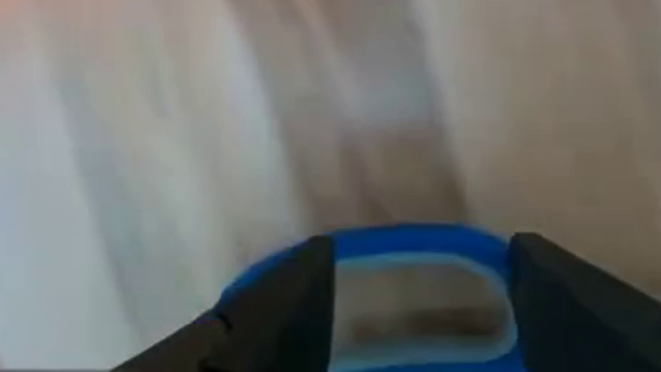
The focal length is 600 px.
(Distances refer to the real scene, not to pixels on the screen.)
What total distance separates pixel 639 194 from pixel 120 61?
0.376 ft

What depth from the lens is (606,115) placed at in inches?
4.21

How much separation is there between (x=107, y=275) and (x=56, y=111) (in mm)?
42

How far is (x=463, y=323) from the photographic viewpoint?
12.4 cm

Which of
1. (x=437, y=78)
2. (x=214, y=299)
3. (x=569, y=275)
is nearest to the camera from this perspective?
(x=569, y=275)

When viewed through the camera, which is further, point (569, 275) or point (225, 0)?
point (225, 0)

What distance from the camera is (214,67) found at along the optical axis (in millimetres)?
132

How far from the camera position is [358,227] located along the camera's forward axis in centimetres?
12.8

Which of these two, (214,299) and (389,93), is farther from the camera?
(214,299)

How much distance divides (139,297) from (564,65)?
11.1cm

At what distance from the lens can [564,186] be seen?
0.112m

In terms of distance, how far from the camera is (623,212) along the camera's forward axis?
0.109 metres

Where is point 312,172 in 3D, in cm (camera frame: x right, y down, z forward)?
(-0.4, -0.3, 12.9)

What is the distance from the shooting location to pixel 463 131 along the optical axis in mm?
116

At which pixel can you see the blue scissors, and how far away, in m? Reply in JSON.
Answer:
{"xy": [405, 306], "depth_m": 0.128}

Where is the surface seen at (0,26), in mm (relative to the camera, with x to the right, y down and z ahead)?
(-80, -39, 149)

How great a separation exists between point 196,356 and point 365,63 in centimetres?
7.3

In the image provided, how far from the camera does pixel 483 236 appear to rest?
11.8cm
